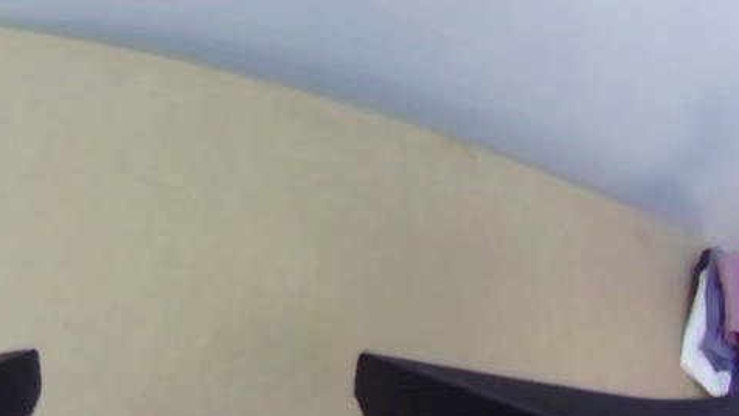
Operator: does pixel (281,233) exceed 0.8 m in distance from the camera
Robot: no
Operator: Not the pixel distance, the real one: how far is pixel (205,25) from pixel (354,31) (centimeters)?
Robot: I'd say 13.6 cm.
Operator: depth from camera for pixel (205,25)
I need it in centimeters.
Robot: About 44.5 cm from the camera.
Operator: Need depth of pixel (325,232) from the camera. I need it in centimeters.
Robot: About 41.5 cm.
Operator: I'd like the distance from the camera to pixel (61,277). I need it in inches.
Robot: Its depth is about 11.7 in.
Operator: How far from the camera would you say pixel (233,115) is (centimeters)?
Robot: Close to 44.0 cm.
